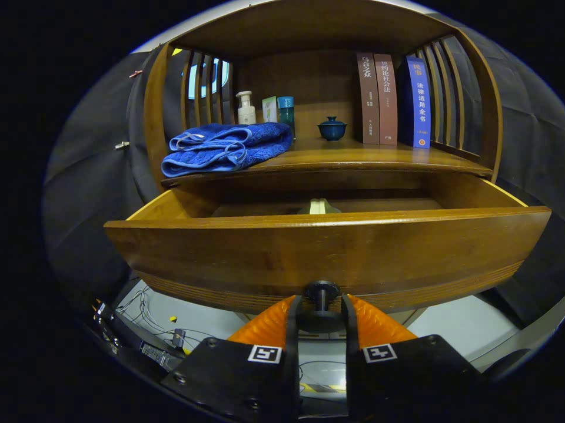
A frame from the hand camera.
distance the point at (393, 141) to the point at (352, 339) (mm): 415
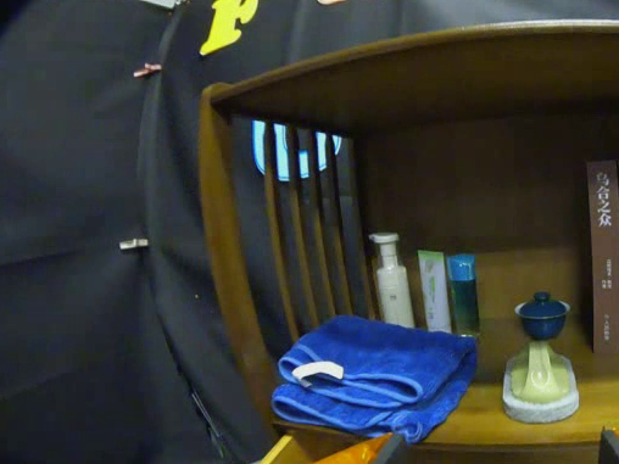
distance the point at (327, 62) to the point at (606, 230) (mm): 363
